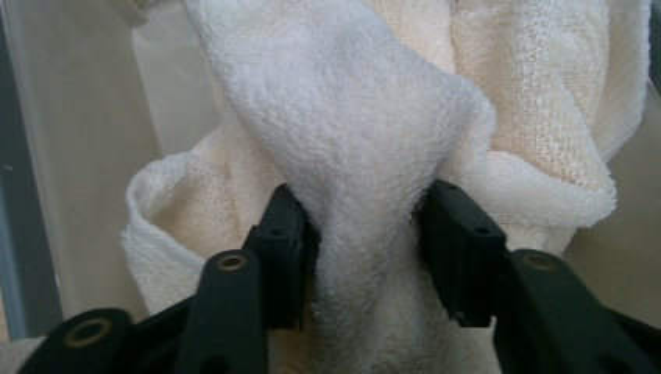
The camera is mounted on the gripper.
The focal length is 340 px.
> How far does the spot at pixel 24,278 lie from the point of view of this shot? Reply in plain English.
From the lens, the spot at pixel 24,278 is about 0.087 metres away.
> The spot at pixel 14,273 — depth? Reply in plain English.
The estimated depth of the spot at pixel 14,273 from the camera is 0.086 metres.
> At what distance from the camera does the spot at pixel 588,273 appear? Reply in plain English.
The distance from the camera to the spot at pixel 588,273 is 0.145 metres.
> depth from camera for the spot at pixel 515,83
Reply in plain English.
Measured from the camera, the spot at pixel 515,83 is 0.102 metres away.
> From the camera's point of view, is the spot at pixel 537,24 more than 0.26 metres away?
No
